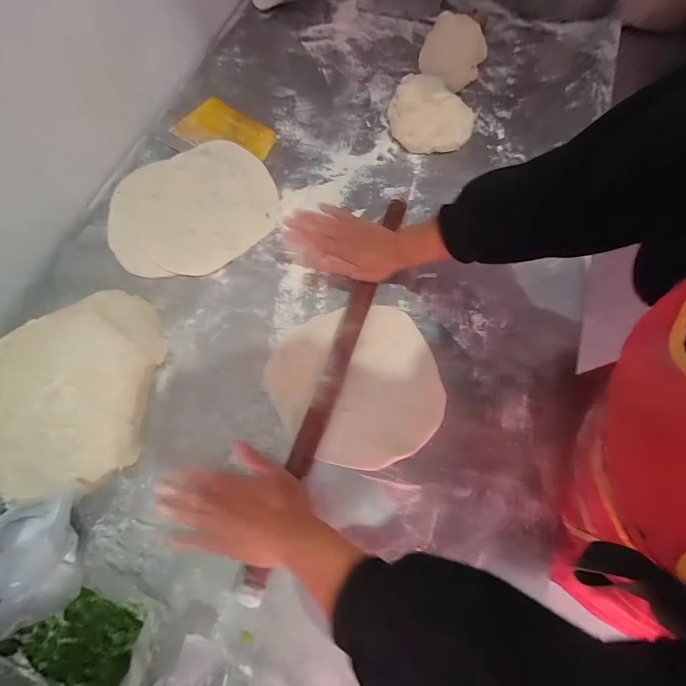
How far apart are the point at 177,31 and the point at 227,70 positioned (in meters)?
0.356

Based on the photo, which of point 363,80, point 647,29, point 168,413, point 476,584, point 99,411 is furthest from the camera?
point 647,29

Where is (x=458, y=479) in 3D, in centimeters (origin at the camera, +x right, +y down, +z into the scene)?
(14.2, 16.7, 42.1)

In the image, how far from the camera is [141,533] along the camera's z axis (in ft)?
1.333

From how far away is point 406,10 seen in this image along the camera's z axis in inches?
28.90

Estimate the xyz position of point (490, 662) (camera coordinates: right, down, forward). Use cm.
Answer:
(9.4, 20.2, 21.8)

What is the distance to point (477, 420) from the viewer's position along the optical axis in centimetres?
44.6

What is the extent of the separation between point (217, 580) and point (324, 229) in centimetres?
45.0

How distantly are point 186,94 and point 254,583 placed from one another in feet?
2.684

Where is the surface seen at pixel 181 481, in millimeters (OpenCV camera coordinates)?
(-174, 150, 372)

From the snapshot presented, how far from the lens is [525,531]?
406 millimetres

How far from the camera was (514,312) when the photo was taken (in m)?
0.503

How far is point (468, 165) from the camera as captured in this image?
612 mm

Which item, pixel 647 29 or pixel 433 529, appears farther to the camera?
pixel 647 29

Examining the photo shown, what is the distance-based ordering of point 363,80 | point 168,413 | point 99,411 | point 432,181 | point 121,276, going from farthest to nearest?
point 363,80, point 432,181, point 121,276, point 168,413, point 99,411

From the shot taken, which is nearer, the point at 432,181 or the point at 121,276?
the point at 121,276

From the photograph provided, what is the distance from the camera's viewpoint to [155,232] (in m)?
0.533

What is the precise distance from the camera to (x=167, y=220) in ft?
1.778

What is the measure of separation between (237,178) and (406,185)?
28.5cm

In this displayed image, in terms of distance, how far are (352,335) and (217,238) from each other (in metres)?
0.271

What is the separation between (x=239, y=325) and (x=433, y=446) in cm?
31.1

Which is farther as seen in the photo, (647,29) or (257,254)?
(647,29)

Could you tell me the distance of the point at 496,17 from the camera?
75.0cm
